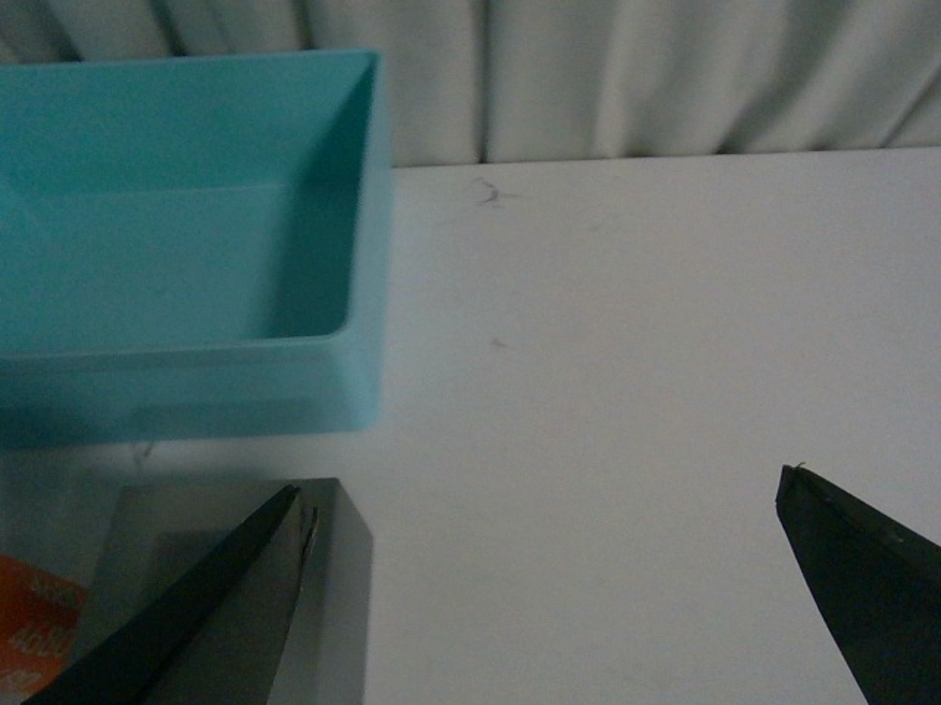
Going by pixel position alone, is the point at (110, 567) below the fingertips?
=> yes
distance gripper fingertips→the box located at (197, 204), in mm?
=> 436 millimetres
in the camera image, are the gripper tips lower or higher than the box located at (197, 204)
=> lower
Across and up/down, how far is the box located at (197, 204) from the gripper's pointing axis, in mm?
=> 220 millimetres to the left, 52 millimetres down
